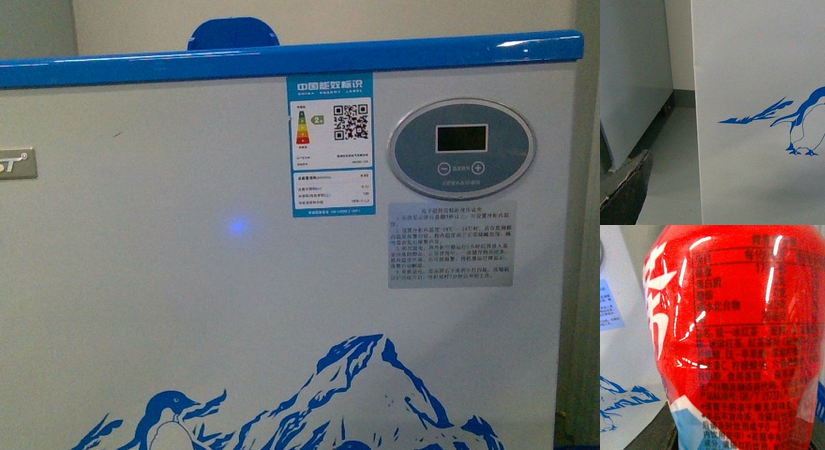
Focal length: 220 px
Which way is the penguin located at 815,121 from the gripper, left or right?
A: left B: right
Answer: B
Going 0.5 metres along the direction the fingers point: short of the penguin located at 815,121 still?
A: Yes B: No
Answer: B
